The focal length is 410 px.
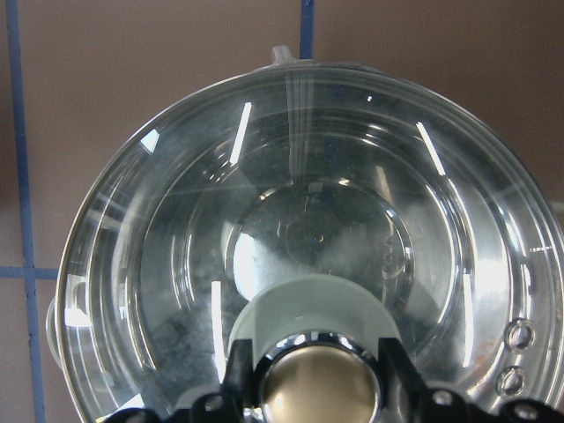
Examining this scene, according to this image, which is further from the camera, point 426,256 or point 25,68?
point 25,68

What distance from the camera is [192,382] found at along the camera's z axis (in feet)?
0.802

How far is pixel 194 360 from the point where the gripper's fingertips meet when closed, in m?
0.118

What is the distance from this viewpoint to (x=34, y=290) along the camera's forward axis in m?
0.361

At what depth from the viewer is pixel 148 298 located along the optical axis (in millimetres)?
238

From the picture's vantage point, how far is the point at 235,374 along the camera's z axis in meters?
0.128

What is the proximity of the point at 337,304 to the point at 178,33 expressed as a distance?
0.261 meters

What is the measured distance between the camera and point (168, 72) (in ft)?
1.071

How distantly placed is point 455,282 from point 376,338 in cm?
12.1

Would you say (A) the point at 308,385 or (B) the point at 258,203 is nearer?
(A) the point at 308,385

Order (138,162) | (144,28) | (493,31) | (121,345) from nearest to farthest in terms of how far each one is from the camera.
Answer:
(138,162)
(121,345)
(493,31)
(144,28)

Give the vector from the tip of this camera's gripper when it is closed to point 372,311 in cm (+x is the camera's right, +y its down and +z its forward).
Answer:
(2.3, -1.9, 0.4)

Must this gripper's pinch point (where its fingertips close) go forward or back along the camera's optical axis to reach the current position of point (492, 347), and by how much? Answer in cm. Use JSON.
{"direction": "forward", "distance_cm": 5.9}

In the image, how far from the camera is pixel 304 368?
0.451ft

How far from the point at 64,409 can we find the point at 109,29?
33.9cm

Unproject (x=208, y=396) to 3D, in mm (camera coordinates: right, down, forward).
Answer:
(-22, 52, 112)

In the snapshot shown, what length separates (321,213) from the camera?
28.1cm

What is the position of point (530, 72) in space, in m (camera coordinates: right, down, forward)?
(0.183, -0.102, 0.305)

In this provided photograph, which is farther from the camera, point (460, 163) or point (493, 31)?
point (493, 31)

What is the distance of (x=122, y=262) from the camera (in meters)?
0.218

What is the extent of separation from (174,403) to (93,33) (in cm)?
28.5

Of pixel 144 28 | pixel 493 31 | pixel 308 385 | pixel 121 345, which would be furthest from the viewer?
pixel 144 28

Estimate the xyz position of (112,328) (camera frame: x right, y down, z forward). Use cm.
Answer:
(-9.3, 6.3, 21.5)

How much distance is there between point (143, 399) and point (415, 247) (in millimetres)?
188

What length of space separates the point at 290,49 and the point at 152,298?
0.209 meters

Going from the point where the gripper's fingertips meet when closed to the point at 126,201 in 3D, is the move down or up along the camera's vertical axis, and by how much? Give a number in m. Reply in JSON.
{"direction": "up", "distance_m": 0.064}

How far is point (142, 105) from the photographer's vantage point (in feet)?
1.088
